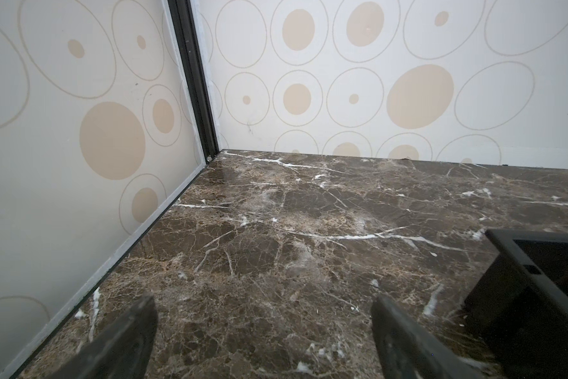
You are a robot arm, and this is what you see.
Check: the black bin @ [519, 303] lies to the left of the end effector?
No
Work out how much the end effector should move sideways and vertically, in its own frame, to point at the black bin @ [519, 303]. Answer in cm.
16.8 cm right / 4.0 cm down
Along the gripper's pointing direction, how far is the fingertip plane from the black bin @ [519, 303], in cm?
3.1 cm
